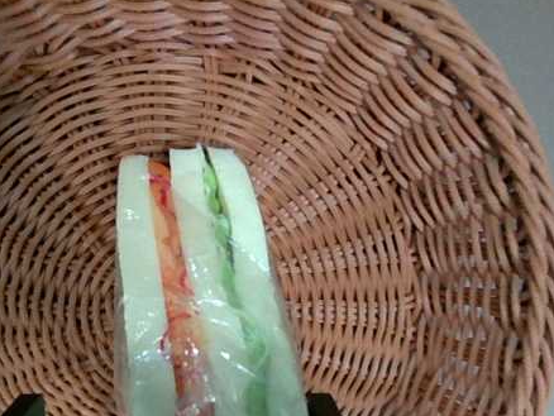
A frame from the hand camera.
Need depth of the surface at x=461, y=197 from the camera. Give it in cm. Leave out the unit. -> 19.4
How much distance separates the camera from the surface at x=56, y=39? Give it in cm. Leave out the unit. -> 17.8
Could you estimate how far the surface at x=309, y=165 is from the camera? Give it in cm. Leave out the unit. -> 20.5
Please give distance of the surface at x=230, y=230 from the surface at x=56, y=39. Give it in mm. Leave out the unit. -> 96
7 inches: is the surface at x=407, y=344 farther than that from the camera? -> yes
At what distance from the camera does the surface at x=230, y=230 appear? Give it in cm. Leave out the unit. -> 16.7
